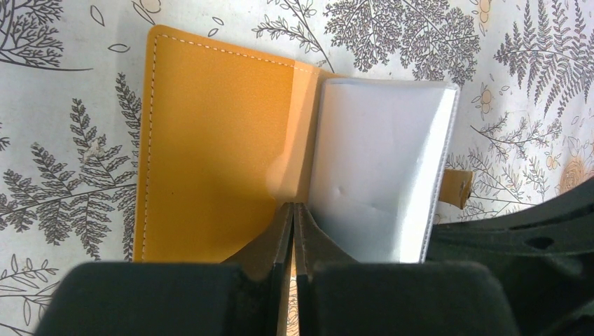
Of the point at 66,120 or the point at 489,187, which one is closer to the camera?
the point at 66,120

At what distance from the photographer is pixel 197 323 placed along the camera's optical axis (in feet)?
0.098

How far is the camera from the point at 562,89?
0.824ft

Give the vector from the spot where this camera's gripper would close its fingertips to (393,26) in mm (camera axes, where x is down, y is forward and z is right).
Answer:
(-99, 17, 55)

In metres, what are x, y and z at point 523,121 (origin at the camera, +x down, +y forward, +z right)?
(-0.039, 0.233, 0.176)

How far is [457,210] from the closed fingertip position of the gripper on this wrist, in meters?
0.131

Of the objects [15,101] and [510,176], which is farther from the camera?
[510,176]

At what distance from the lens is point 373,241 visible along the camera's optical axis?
125 mm

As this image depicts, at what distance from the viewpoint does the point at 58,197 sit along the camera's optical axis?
4.35 inches

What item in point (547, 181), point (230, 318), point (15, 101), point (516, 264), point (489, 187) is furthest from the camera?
point (547, 181)

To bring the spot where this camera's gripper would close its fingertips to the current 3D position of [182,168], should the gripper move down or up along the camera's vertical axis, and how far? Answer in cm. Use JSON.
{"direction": "up", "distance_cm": 2.0}

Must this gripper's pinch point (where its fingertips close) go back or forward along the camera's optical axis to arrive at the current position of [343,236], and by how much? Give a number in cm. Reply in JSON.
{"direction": "back", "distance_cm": 1.8}

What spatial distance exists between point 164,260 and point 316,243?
0.228 ft

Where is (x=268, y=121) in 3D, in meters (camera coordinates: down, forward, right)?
(-0.022, 0.131, -0.013)

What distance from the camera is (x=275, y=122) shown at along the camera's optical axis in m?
0.132

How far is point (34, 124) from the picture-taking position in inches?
4.12

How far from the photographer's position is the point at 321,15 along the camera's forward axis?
0.147m

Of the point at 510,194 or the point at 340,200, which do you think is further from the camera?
the point at 510,194

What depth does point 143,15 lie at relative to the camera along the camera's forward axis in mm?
115

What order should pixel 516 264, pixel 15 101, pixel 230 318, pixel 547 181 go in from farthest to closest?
pixel 547 181, pixel 516 264, pixel 15 101, pixel 230 318

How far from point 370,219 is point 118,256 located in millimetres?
104

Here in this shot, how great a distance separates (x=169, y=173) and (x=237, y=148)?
2.8 cm

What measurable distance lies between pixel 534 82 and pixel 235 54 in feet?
0.784

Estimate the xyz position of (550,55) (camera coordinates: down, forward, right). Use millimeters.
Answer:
(-92, 237, 200)

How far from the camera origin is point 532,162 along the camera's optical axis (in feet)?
0.807

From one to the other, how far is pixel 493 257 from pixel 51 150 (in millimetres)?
183
